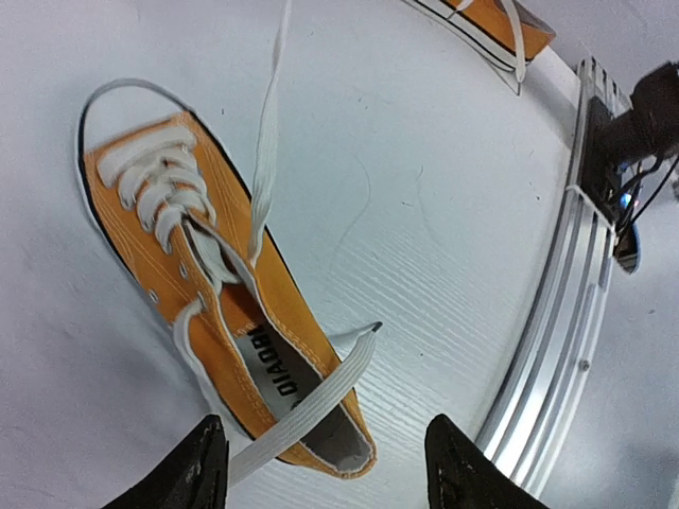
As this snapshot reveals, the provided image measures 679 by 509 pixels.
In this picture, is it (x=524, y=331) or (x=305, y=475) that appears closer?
(x=305, y=475)

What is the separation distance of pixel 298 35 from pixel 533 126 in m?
0.262

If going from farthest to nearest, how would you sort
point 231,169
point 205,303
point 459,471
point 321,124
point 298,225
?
point 321,124 > point 298,225 > point 231,169 > point 205,303 > point 459,471

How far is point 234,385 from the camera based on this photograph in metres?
0.147

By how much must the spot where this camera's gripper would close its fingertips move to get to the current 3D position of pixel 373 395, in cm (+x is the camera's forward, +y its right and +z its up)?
(12.4, 2.7, -4.2)

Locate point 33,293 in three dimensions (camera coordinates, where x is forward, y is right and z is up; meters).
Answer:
(0.166, -0.179, -0.027)

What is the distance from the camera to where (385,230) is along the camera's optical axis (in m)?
0.247

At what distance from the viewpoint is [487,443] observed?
0.225 meters

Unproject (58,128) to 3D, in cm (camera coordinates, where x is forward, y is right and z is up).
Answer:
(19.1, -18.7, 8.2)

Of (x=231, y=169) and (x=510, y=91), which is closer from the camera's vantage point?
(x=231, y=169)

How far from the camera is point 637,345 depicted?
304 millimetres

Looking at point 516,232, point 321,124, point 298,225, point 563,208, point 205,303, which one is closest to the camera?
point 205,303

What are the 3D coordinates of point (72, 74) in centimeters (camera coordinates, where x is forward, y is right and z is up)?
(20.1, -19.3, 13.0)

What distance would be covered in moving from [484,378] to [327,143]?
21.0 cm

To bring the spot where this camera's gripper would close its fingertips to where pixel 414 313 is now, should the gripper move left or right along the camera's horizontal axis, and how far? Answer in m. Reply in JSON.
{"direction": "right", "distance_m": 0.057}

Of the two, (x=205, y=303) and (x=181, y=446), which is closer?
(x=181, y=446)

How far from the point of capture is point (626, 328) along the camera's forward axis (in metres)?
0.302

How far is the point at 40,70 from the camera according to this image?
193 millimetres

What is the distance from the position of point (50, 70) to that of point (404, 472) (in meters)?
0.392

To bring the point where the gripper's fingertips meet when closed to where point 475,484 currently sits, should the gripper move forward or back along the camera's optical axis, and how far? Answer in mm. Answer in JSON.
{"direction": "back", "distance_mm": 35}

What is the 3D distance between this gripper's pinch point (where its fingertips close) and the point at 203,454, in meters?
0.037

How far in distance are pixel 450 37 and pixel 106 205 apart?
36.3 centimetres

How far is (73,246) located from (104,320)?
0.163 feet

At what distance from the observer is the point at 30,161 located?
180 mm

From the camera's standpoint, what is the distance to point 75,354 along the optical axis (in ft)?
0.550

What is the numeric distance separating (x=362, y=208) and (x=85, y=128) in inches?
7.15

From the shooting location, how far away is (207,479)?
7.4 cm
